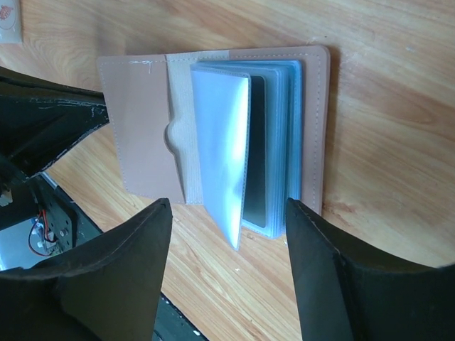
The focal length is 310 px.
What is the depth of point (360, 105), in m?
0.140
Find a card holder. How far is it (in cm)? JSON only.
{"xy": [185, 163], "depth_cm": 20.6}
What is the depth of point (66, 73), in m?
0.291
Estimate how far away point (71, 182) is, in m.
0.366
